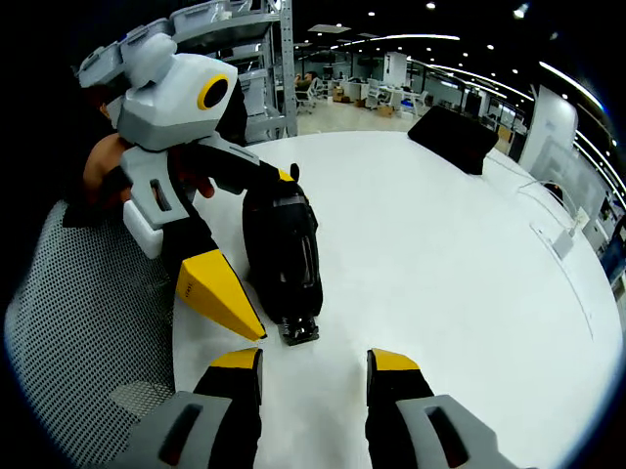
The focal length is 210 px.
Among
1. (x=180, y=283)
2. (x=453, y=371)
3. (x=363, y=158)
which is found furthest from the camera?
(x=363, y=158)

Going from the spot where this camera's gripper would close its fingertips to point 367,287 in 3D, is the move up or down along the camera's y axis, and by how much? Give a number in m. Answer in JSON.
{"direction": "up", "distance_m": 0.025}

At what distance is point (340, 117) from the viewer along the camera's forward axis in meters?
2.975

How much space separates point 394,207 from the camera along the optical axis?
0.821ft

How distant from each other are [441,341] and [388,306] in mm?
59

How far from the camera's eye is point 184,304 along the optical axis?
0.168m

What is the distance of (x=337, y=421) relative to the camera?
0.347 feet

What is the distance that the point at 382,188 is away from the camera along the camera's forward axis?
280mm

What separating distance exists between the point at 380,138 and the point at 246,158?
1.283 ft

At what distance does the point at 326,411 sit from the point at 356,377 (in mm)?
34

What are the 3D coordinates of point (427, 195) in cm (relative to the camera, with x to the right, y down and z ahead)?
(16.9, -7.7, 27.1)

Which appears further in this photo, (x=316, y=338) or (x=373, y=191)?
(x=373, y=191)

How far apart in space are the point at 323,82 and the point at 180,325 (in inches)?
208.47

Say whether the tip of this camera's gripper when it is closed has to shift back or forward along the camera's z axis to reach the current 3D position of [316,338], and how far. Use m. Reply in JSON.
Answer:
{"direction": "forward", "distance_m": 0.022}

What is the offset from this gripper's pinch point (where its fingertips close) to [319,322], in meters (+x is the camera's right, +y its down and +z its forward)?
(-0.001, -0.001, 0.033)

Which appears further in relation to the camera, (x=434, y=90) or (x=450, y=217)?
(x=434, y=90)

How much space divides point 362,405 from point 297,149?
43.3 cm

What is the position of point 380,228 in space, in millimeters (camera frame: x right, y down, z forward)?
(75, -21, 226)

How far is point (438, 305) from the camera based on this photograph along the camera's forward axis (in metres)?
0.161

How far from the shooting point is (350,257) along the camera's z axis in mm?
200

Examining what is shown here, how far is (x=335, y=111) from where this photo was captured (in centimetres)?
332.5

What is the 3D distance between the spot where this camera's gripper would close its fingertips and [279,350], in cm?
4.1

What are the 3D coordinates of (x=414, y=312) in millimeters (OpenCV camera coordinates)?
(86, 57, 159)

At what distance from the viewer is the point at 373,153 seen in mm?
362

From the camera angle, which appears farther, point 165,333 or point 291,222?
point 165,333

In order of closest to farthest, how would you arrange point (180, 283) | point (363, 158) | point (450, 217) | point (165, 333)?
point (180, 283), point (165, 333), point (450, 217), point (363, 158)

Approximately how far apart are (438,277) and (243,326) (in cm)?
18.2
